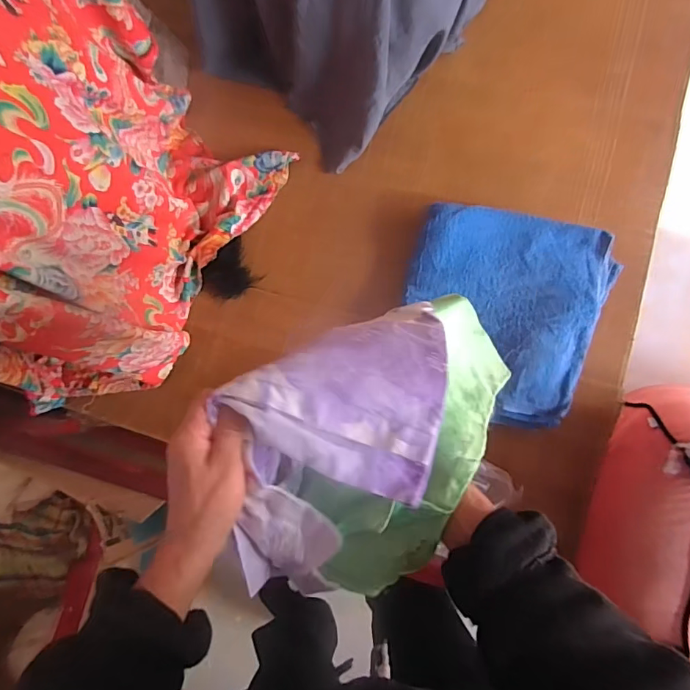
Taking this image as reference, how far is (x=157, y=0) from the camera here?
1.080 meters

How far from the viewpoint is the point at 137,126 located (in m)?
0.827

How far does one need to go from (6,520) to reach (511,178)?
1.280 metres

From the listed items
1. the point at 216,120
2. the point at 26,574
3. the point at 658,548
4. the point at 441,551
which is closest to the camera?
the point at 441,551

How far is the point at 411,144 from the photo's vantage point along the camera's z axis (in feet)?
2.892

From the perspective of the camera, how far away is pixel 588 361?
853mm

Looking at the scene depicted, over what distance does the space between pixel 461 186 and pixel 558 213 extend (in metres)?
0.190

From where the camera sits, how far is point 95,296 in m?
0.673

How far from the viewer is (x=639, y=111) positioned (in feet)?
2.911

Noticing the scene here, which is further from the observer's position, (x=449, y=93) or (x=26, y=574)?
(x=26, y=574)

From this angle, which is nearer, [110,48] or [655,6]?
[110,48]

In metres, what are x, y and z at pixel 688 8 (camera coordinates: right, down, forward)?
(0.640, -0.626, 0.881)

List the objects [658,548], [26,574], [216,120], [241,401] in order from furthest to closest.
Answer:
[26,574] > [216,120] > [658,548] > [241,401]

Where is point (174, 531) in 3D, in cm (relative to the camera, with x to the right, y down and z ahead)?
(-12.3, 13.4, 34.2)

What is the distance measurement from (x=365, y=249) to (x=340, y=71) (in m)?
0.307

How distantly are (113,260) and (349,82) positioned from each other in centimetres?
49.8

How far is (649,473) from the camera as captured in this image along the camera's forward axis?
2.221 feet

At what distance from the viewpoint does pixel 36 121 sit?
0.563 metres

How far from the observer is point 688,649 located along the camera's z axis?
2.043 ft

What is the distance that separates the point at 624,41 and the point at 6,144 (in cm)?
105.1

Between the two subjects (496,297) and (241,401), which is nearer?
(241,401)

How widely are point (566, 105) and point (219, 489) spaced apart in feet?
3.115

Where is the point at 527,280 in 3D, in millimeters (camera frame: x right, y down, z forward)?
(320, -113, 830)
